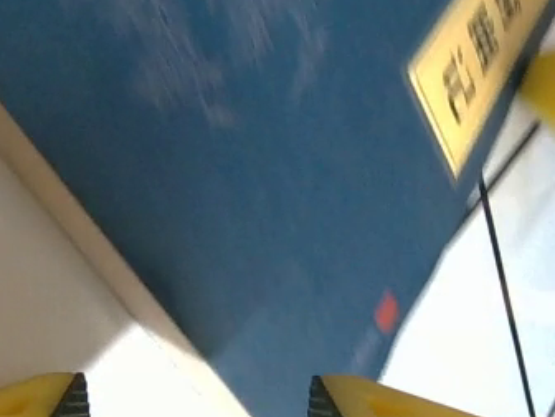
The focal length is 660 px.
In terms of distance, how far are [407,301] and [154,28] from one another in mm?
87

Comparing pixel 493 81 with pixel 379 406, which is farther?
pixel 493 81

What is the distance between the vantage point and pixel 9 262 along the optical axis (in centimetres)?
8.9

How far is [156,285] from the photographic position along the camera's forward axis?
97 mm

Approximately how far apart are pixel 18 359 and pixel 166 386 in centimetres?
2.9

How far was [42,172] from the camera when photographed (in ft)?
0.278

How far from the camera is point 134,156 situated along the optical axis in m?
0.092

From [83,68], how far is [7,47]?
0.011 metres

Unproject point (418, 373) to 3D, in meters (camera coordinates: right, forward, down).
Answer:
(0.036, 0.180, 0.043)

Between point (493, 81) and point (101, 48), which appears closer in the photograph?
point (101, 48)

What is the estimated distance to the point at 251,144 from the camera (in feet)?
0.362

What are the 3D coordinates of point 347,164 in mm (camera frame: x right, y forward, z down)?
(13, 131, -9)

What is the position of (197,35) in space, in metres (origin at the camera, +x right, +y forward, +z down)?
(-0.012, 0.100, -0.027)

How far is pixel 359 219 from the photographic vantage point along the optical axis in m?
0.135

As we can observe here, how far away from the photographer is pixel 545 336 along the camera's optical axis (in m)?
0.249

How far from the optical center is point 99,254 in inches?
3.74

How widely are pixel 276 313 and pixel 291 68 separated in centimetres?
4.3

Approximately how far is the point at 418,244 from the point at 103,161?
8.6 cm

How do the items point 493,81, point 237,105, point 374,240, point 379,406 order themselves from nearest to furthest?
point 379,406, point 237,105, point 374,240, point 493,81

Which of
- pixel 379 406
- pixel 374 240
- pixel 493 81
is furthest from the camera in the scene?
pixel 493 81

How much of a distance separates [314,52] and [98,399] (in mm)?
71

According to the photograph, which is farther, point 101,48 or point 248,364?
point 248,364

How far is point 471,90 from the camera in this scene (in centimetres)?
17.0
